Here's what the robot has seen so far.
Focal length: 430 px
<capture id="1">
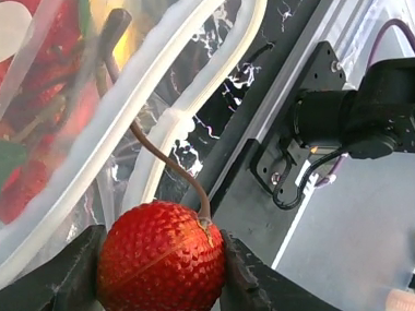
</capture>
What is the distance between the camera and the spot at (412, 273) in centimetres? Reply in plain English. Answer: Roughly 79.5 cm from the viewpoint.
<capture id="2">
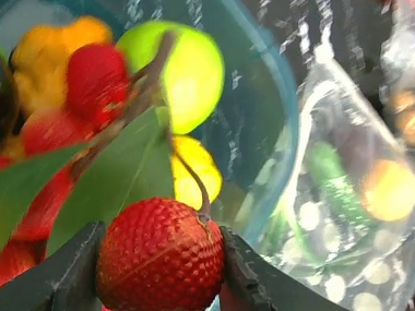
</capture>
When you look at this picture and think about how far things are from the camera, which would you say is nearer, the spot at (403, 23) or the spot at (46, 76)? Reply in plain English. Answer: The nearer one is the spot at (46, 76).
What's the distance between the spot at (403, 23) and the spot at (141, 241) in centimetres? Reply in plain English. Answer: I get 50.6 cm.
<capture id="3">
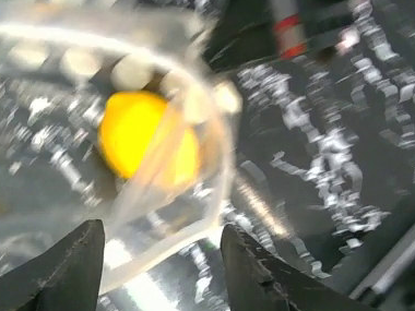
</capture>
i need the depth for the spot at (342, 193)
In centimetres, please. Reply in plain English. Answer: It's about 44.0 cm away.
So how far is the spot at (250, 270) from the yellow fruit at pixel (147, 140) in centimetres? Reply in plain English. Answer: Looks like 23.7 cm.
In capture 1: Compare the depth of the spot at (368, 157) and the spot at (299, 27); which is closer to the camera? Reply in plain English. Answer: The spot at (368, 157) is nearer the lens.
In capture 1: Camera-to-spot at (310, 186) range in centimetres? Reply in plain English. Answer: About 54.9 cm from the camera.
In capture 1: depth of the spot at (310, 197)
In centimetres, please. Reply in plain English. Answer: I'd estimate 55.2 cm.
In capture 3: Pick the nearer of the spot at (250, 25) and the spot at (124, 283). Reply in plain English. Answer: Looks like the spot at (250, 25).
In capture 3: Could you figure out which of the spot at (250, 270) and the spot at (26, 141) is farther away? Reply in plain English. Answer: My answer is the spot at (26, 141).
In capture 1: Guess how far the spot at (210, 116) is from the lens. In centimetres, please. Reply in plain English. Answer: Depth: 42.5 cm.
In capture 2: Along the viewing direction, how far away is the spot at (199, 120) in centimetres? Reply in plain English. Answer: Approximately 29.6 cm.
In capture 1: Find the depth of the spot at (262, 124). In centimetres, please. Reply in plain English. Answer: 47.1 cm, roughly.
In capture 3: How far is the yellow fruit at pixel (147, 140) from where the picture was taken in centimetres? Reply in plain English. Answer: Maybe 33.2 cm.
